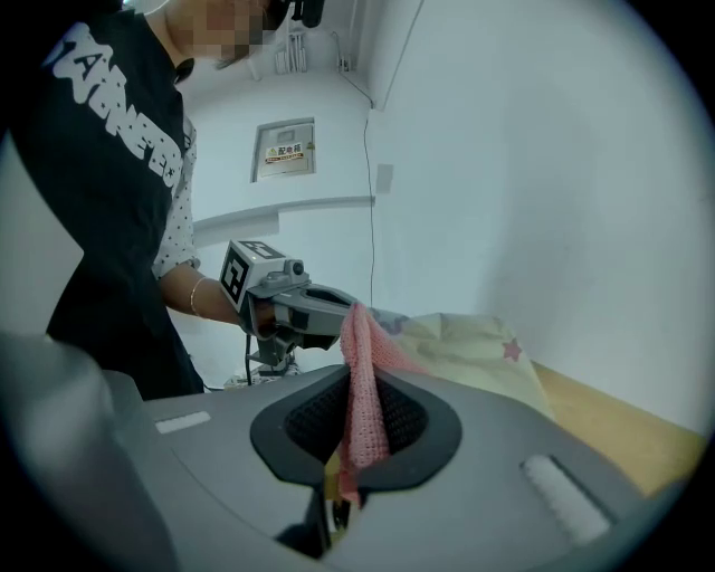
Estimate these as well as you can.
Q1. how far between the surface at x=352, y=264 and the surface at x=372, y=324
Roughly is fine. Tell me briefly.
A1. My estimate is 974 millimeters.

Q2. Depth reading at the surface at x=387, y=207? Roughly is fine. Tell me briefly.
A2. Depth: 1039 millimeters.

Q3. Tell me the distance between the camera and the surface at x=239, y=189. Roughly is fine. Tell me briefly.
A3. The surface at x=239, y=189 sits about 927 millimeters away.

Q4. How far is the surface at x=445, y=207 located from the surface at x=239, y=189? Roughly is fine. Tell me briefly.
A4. That's roughly 1238 millimeters.

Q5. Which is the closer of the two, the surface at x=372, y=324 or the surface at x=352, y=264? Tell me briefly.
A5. The surface at x=372, y=324, it seems.

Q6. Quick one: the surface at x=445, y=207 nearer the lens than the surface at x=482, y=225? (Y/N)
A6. N

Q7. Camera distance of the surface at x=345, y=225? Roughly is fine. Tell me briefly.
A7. Roughly 1065 millimeters.

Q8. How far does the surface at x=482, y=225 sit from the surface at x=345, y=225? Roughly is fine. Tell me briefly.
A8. My estimate is 818 millimeters.

